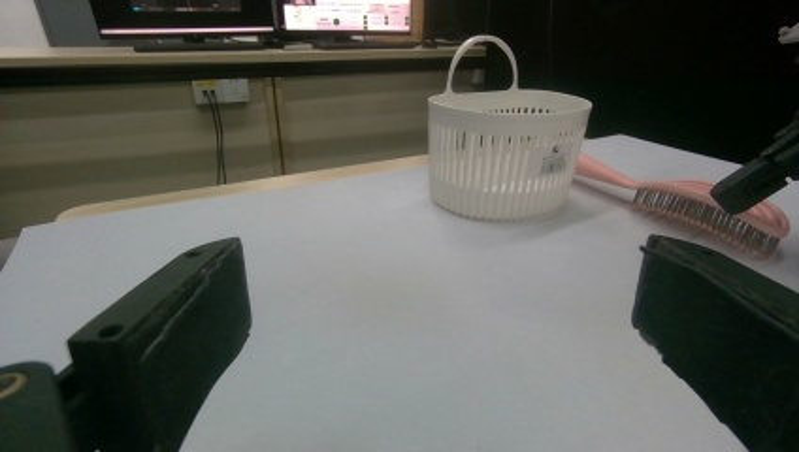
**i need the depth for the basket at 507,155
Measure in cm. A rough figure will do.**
35 cm

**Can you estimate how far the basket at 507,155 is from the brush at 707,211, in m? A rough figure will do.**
0.18 m

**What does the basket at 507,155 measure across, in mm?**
140 mm

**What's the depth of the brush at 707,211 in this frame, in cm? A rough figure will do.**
35 cm

